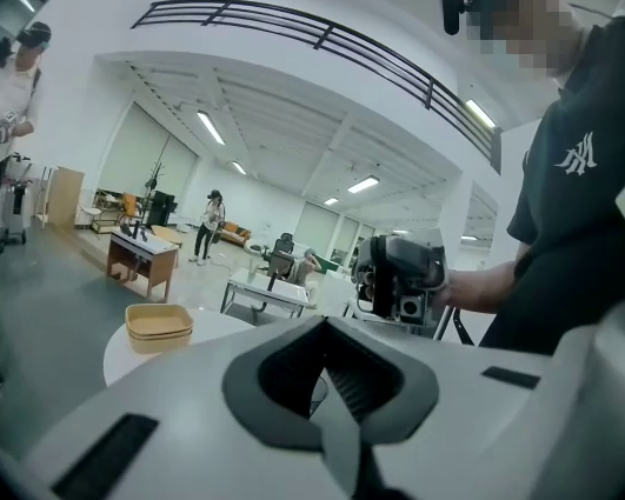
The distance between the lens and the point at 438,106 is 5.2 ft.
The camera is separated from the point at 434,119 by 4.7 ft.
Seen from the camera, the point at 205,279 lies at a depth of 9.1 ft.
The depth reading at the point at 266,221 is 17.3 ft.
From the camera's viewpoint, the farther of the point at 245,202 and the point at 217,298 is the point at 245,202.
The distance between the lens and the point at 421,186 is 9.3 ft.
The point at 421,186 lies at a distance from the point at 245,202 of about 15.4 ft.
